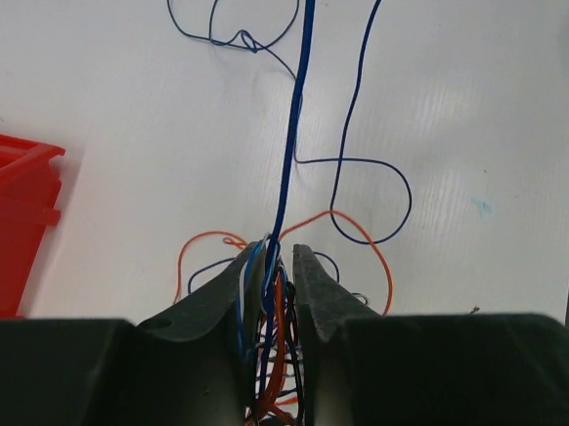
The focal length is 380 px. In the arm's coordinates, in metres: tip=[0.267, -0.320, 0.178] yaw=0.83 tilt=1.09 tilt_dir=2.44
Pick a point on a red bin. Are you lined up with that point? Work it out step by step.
Red bin: pixel (19, 182)
Going straight down, the gripper lands at: (301, 267)
Offset right in the picture ≈ -0.201 m
Offset up in the picture ≈ 0.059 m
Picture right, in the arm's axes = (cos(yaw), sin(yaw)) = (cos(0.83), sin(0.83)) = (0.675, 0.738)
Picture up, in the arm's axes = (-sin(yaw), cos(yaw)) = (-0.738, 0.675)
Move = offset right × picture right + offset up × picture up = -0.201 × (0.675, 0.738) + 0.059 × (-0.738, 0.675) = (-0.179, -0.109) m
Target = tip + move = (0.267, -0.320) + (-0.179, -0.109) = (0.088, -0.429) m
Distance to move = √((-0.179)² + (-0.109)²) = 0.210 m
Lined up (within 0.02 m)? 0.210 ≥ 0.02, so no
